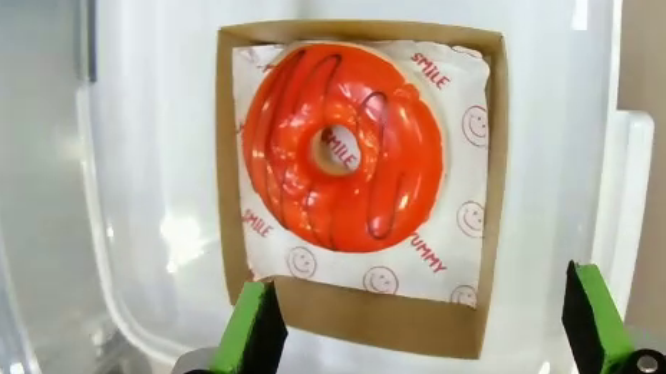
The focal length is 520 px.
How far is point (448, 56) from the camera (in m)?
0.215
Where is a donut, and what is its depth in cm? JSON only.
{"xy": [363, 208], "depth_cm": 21.5}
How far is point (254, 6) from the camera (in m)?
0.257
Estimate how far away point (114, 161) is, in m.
0.299
